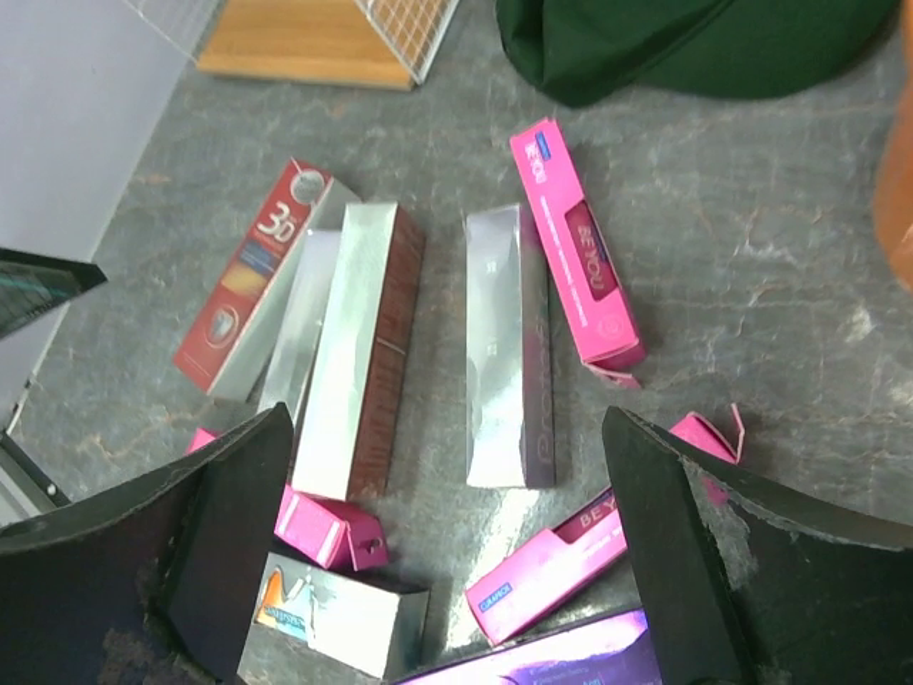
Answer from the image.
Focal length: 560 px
> To place the hot pink carton located at (594,300) at the silver-grey box located at (365,624), which direction across the image would it travel, left or right?
left
> vertically in the picture, does the hot pink carton located at (594,300) go down or up to reach the silver-grey box located at (365,624)?
down
> i'm wondering: would 9.1 centimetres forward leave the fingertips short of the hot pink carton located at (594,300)? Return a boolean.
True
